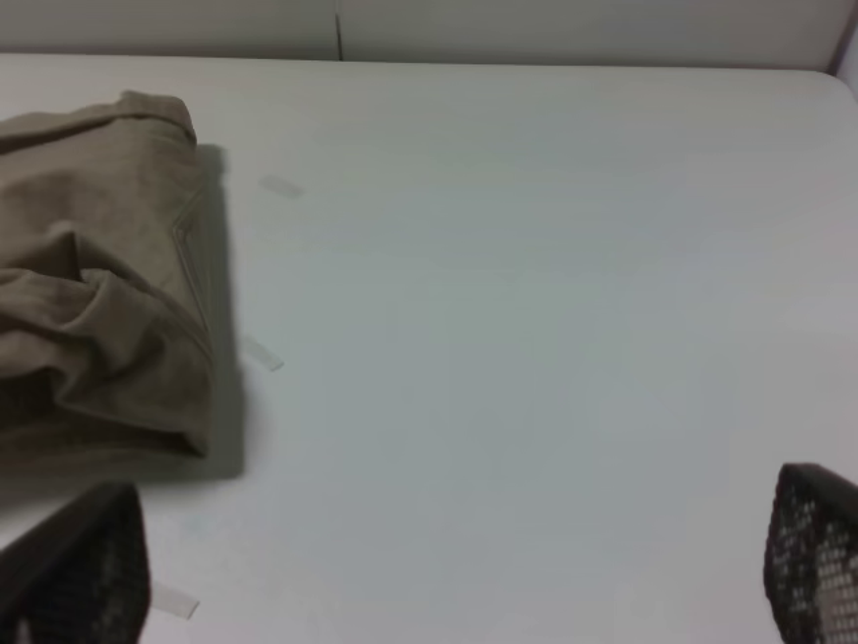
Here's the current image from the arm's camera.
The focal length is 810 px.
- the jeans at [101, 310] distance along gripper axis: 10 in
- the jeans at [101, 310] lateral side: left
